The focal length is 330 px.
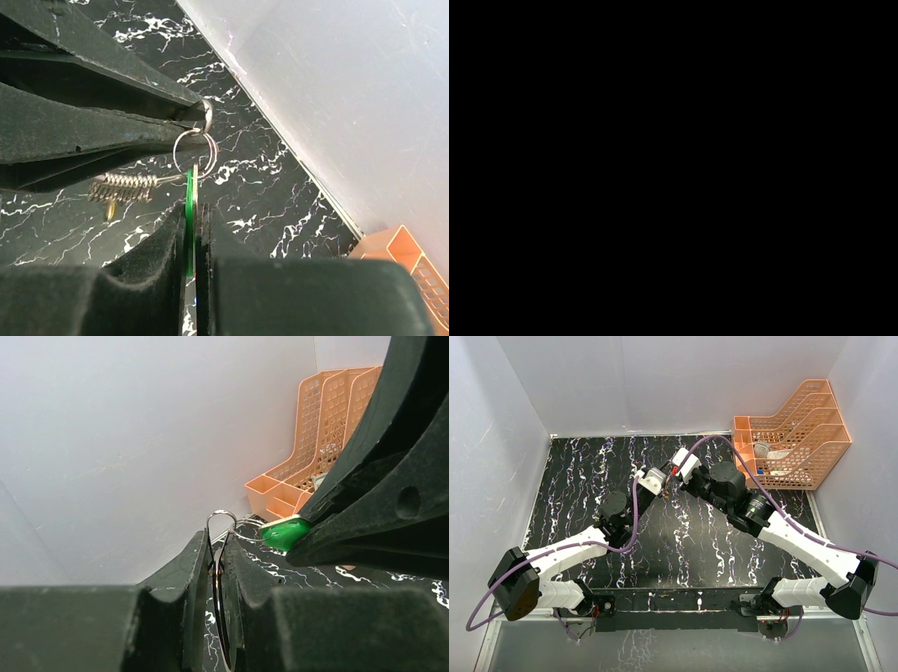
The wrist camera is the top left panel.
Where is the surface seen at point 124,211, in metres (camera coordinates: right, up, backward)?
(-0.141, -0.060, -0.460)

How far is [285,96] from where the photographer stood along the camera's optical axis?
674 mm

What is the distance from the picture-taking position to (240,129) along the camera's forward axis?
640mm

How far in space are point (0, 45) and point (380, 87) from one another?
0.580 metres

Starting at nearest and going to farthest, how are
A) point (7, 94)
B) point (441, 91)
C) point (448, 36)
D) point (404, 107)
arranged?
point (7, 94)
point (448, 36)
point (441, 91)
point (404, 107)

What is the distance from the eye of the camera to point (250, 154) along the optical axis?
2.050 feet

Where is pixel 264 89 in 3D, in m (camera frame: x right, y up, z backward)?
(0.082, 0.164, -0.698)

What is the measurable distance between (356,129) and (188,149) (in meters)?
0.542

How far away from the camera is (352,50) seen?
56.3 cm

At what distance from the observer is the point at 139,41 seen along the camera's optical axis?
60.3 centimetres

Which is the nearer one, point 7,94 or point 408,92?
point 7,94

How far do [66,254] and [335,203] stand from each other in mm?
514

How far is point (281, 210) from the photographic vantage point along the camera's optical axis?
60.5cm

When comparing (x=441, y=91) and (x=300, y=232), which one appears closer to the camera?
(x=441, y=91)

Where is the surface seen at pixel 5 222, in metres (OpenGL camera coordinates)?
(-0.261, -0.065, -0.381)

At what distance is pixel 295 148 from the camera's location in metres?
0.692

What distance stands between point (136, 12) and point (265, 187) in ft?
1.352

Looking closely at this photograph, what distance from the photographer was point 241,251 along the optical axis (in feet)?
0.288

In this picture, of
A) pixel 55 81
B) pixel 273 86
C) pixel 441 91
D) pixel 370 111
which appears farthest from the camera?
pixel 273 86

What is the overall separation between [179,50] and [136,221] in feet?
1.176

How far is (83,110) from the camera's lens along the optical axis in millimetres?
98

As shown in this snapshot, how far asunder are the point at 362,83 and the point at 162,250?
576 millimetres

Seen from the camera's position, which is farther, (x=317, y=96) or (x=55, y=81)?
(x=317, y=96)
